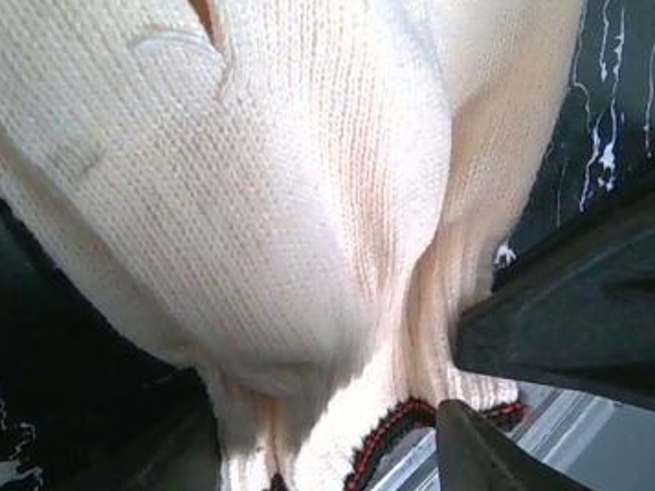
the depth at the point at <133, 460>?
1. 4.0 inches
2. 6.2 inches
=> 1.
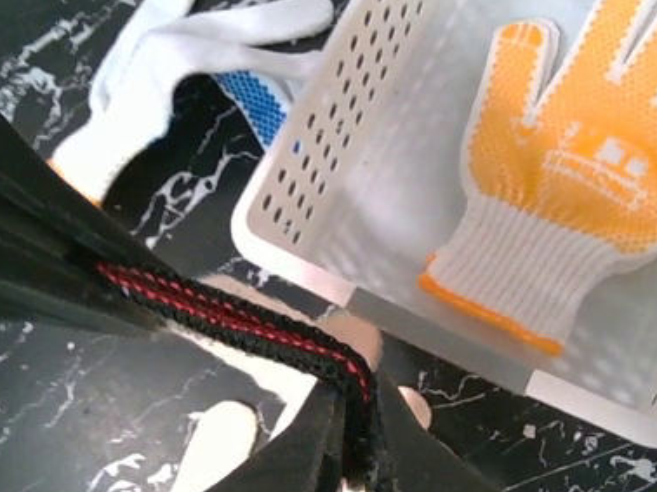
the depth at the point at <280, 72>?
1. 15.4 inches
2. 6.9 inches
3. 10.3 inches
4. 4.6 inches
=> 1.
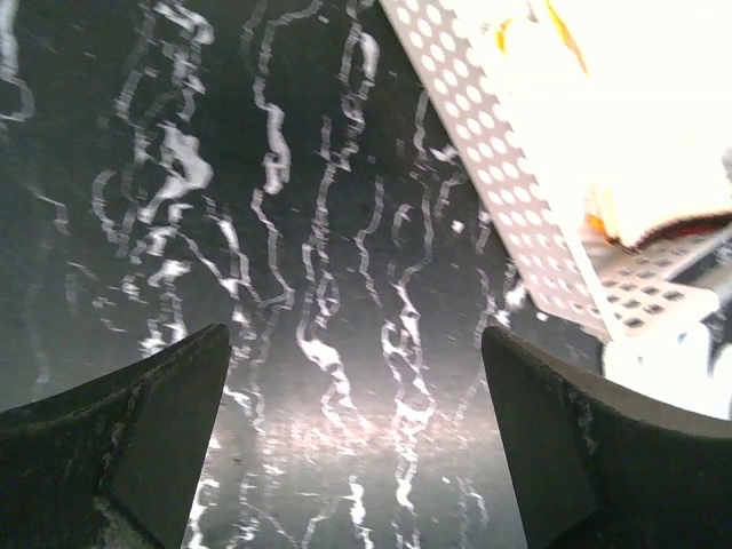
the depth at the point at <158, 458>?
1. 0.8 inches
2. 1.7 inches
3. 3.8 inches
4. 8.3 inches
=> 3.
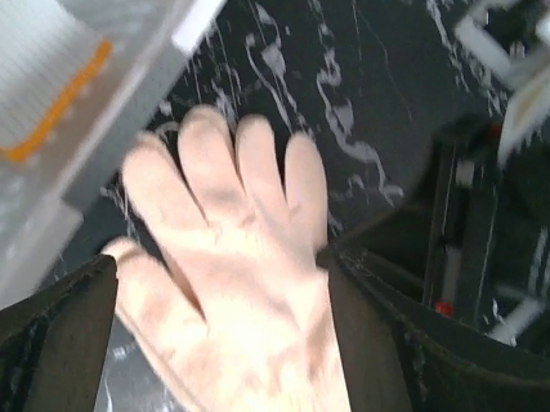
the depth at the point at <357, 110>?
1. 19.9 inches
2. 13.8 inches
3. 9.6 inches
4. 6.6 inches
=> 2.
